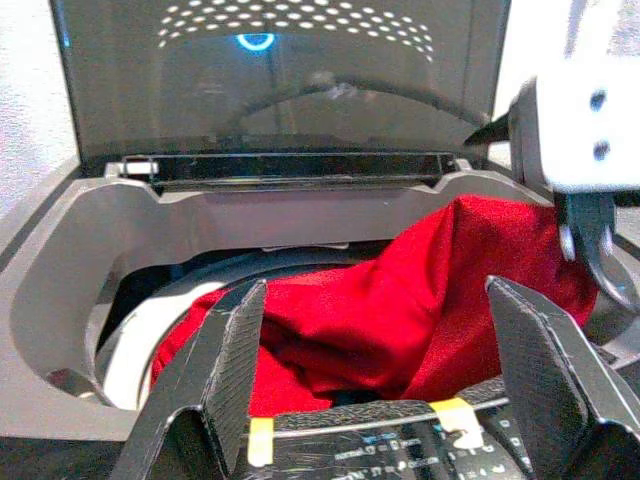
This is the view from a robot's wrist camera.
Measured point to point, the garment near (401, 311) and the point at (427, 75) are 0.283m apart.
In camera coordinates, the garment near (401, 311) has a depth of 0.276m.
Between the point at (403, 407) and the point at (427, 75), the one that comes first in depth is the point at (403, 407).
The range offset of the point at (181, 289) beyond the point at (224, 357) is 0.349m.
